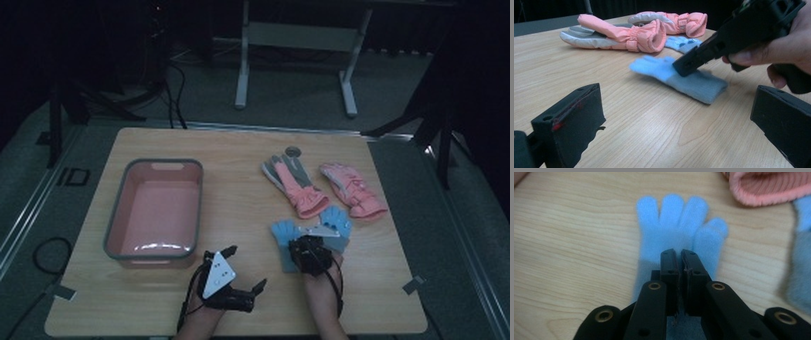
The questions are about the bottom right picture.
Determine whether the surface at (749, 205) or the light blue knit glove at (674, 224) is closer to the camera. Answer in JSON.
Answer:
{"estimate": "light blue knit glove at (674, 224)"}
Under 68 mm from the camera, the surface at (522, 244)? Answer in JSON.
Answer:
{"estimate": false}
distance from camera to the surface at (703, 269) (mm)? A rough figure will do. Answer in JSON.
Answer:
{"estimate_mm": 73}
